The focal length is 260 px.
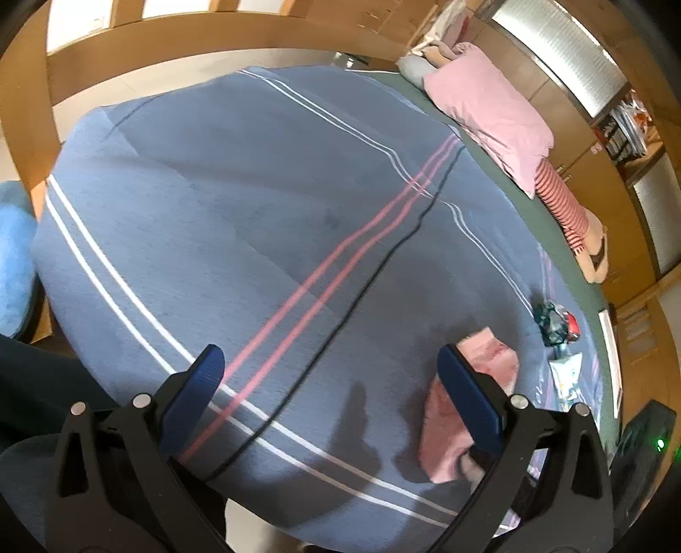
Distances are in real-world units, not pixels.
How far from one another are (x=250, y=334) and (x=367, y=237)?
0.420ft

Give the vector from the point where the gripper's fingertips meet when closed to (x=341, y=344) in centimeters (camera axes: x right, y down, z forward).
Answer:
(0.8, 1.2, 3.7)

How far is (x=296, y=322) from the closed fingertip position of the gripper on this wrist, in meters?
0.038

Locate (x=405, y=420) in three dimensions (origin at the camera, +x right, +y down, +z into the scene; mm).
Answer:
(54, 104, 159)

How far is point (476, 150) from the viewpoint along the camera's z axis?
1.855ft

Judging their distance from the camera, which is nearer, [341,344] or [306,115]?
[341,344]

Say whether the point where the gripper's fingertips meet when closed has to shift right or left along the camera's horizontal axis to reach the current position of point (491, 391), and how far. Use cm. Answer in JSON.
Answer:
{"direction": "right", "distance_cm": 5.6}

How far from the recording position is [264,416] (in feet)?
0.419

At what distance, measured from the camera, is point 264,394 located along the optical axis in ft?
0.438

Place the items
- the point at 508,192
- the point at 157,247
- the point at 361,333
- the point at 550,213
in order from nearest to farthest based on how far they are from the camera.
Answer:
the point at 157,247, the point at 361,333, the point at 508,192, the point at 550,213

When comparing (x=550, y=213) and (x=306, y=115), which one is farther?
(x=550, y=213)

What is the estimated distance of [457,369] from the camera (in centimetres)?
8.9

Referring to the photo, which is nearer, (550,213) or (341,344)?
(341,344)

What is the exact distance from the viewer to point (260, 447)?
0.119 meters

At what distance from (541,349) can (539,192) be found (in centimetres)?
79.5

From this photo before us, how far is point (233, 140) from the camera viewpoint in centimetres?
21.3

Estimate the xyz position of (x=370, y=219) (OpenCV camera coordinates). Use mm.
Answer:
(37, -49, 232)

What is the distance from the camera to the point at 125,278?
0.404ft

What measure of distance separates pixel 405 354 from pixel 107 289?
209 mm

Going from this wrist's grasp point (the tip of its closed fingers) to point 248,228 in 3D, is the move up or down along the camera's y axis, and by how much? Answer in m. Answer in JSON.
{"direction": "up", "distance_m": 0.067}

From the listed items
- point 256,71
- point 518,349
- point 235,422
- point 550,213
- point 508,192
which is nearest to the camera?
point 235,422

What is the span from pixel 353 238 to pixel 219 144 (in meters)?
0.150

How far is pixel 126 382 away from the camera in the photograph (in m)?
0.102

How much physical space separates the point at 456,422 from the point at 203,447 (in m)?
0.151

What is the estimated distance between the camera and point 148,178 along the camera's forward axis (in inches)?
6.04

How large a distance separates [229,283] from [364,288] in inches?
3.86

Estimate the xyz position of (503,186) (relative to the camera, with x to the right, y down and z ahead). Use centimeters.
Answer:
(43.8, -21.9, 52.4)
